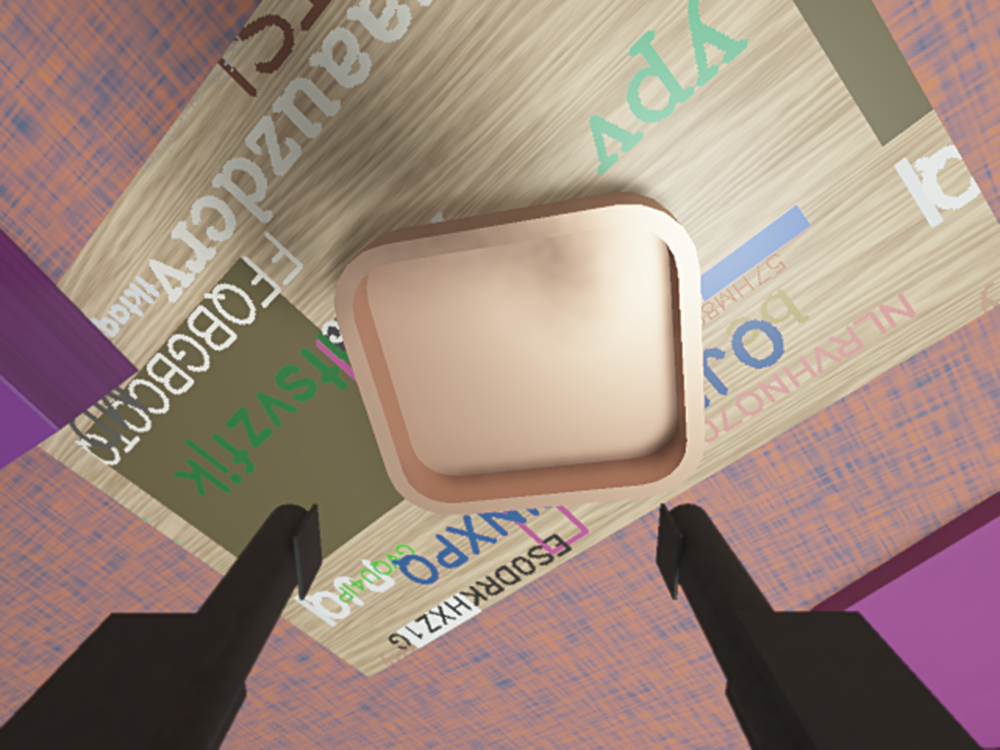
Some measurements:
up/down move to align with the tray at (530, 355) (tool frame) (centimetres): up: 1.9
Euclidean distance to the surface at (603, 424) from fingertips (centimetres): 11.5
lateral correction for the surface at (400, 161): left
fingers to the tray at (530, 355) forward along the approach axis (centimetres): 10.1
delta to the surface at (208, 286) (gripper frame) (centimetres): left: 11.2, up: 4.5, forward: 10.8
